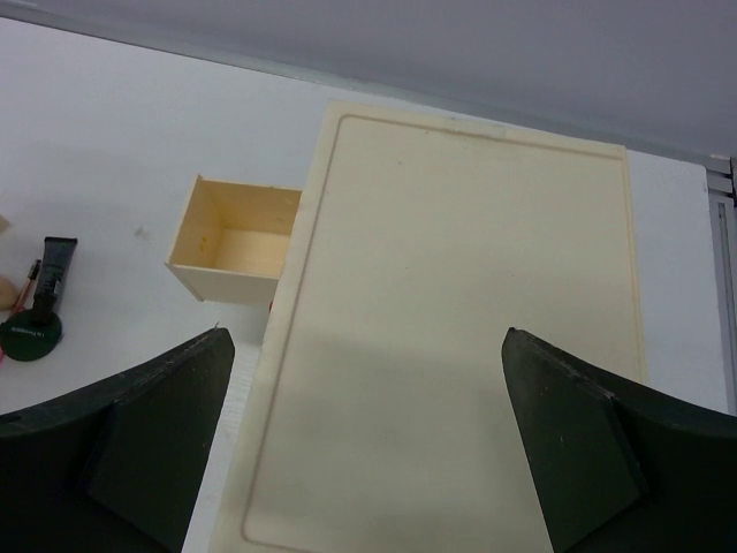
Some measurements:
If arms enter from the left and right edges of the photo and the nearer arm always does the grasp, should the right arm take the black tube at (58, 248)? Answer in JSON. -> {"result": "no"}
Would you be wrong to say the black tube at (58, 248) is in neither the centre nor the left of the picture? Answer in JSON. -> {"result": "yes"}
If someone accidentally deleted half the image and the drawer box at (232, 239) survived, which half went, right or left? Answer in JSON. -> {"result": "right"}
